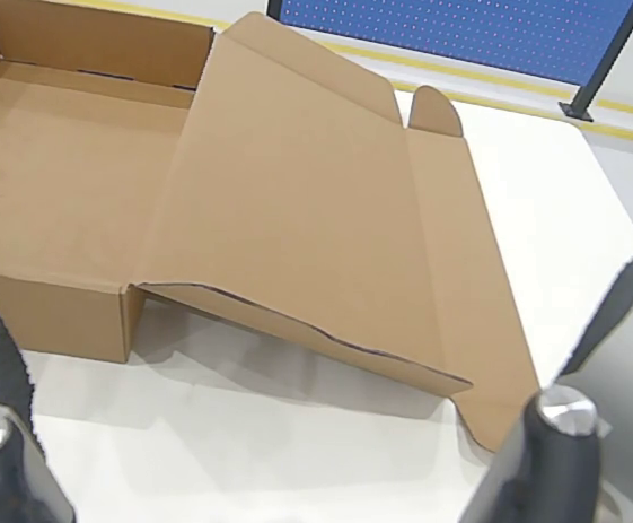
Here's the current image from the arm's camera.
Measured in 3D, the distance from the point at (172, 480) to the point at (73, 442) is 5.6 cm.
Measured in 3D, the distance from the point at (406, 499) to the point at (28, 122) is 41.1 cm.
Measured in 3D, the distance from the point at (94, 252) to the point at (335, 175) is 18.8 cm.
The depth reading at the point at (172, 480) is 27.2 cm.
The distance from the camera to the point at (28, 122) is 44.0 cm.
